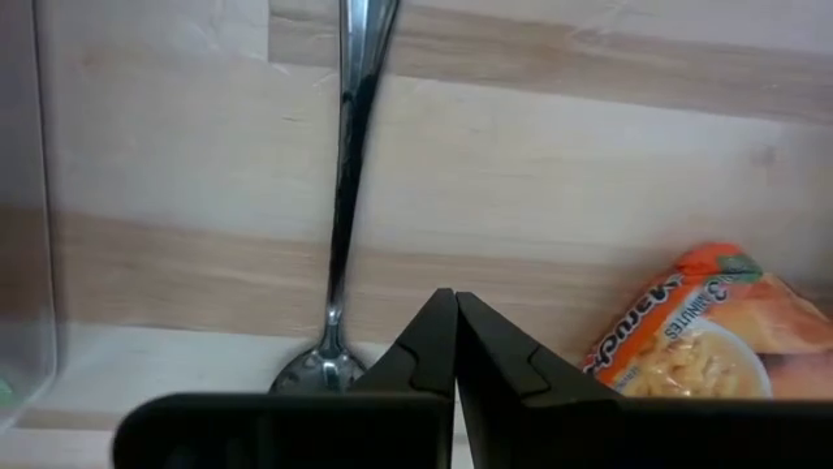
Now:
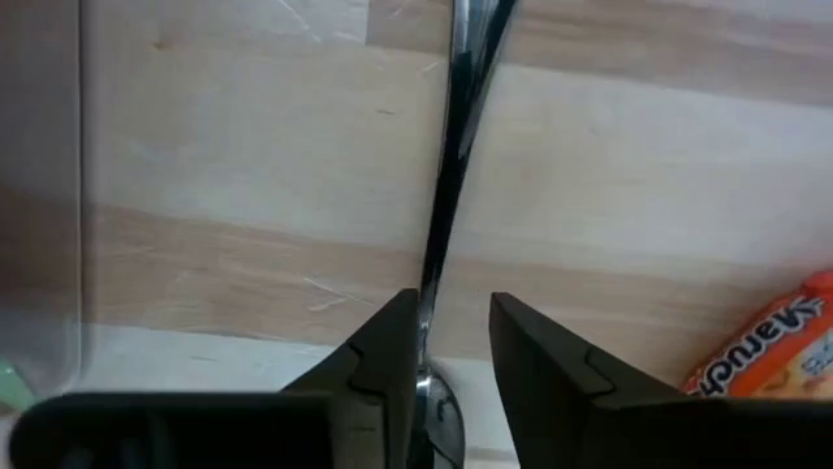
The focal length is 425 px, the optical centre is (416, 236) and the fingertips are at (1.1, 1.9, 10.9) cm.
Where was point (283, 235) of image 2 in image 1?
[208, 232]
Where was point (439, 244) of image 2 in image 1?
[342, 239]
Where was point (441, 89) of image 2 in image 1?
[336, 98]
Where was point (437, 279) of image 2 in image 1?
[344, 270]
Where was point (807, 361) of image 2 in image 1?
[669, 327]
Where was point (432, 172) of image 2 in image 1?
[333, 173]
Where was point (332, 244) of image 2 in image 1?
[251, 239]
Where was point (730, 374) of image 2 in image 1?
[615, 346]
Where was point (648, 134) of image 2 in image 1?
[526, 134]
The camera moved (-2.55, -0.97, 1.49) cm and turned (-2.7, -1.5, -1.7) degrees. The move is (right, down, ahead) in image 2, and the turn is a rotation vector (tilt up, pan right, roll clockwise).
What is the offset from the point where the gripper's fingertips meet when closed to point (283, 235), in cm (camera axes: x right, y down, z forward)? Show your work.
In image 1: (208, 232)
Lens distortion: small
With the camera's turn undone = (208, 232) rotated by (2.7, 1.5, 1.7) degrees = (222, 206)
Disparity in x = 222 - 283 = -61 px
Pixels from centre = 222 - 416 = -194 px
Depth = (focal length * move right - pixels from centre * move ahead) / disparity = (425 * (-2.55) - (-194) * 1.49) / (-61) = (-1083.75 - (-289.06)) / (-61) = -794.69 / (-61) = 13.0 cm
Right of the camera = (x - centre x) * depth / focal length = (283 - 416) * 13.0 / 425 = -4.1 cm
Down from the camera = (y - centre y) * depth / focal length = (235 - 236) * 13.0 / 425 = 0.0 cm
Offset = (right, down, depth) - fingertips = (-4.1, 0.0, 13.0) - (1.1, 1.9, 10.9) = (-5.2, -1.9, 2.1) cm
If I closed now, would that point be between the fingertips? no
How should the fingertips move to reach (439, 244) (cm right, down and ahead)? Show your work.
In image 1: (342, 239)
Lens distortion: small
With the camera's turn undone = (342, 239) rotated by (2.7, 1.5, 1.7) degrees = (354, 217)
Disparity in x = 354 - 439 = -85 px
Pixels from centre = 354 - 416 = -62 px
Depth = (focal length * move right - pixels from centre * move ahead) / disparity = (425 * (-2.55) - (-62) * 1.49) / (-85) = (-1083.75 - (-92.38)) / (-85) = -991.37 / (-85) = 11.7 cm
Right of the camera = (x - centre x) * depth / focal length = (439 - 416) * 11.7 / 425 = 0.6 cm
Down from the camera = (y - centre y) * depth / focal length = (244 - 236) * 11.7 / 425 = 0.2 cm
Offset = (right, down, depth) - fingertips = (0.6, 0.2, 11.7) - (1.1, 1.9, 10.9) = (-0.5, -1.7, 0.8) cm
If I closed now, would that point be between the fingertips? maybe
